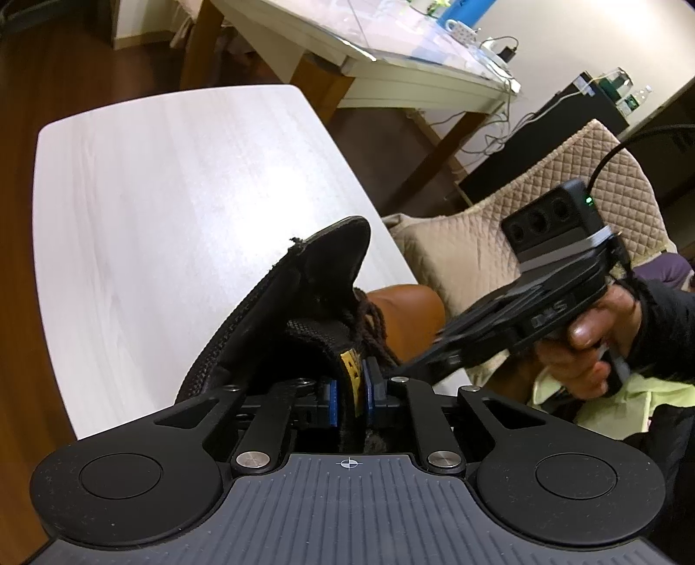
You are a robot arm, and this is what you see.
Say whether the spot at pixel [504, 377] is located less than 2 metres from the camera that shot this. Yes
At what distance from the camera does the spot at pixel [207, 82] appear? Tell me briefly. 1.27 metres from the camera.
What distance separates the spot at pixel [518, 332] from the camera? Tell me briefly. 0.19 metres or so.
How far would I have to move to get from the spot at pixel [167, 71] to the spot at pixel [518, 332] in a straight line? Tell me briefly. Straight line: 1.85 metres.
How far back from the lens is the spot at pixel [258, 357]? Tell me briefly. Looks like 0.13 metres.
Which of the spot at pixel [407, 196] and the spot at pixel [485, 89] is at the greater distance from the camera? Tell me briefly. The spot at pixel [407, 196].
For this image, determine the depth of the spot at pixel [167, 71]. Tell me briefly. 1.22 metres, roughly.
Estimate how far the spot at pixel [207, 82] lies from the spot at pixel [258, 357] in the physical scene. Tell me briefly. Close to 1.67 metres.
